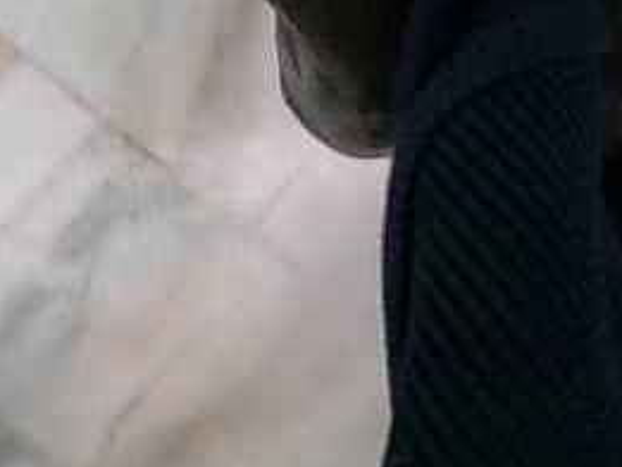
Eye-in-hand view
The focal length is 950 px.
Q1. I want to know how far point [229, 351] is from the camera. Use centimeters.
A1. 82.1

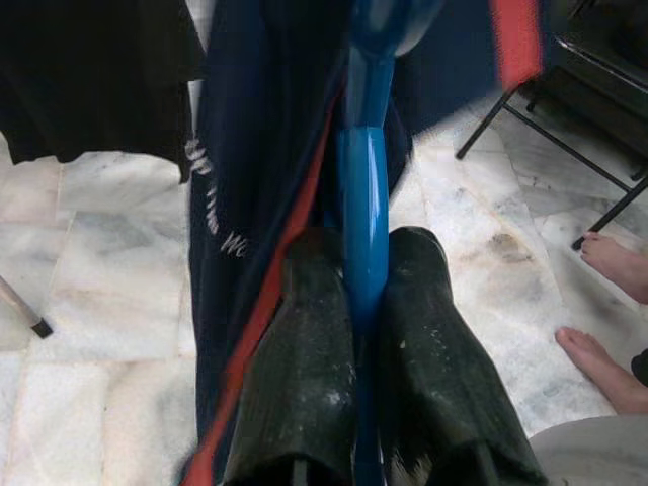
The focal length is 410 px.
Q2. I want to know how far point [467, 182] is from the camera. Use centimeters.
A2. 112.6

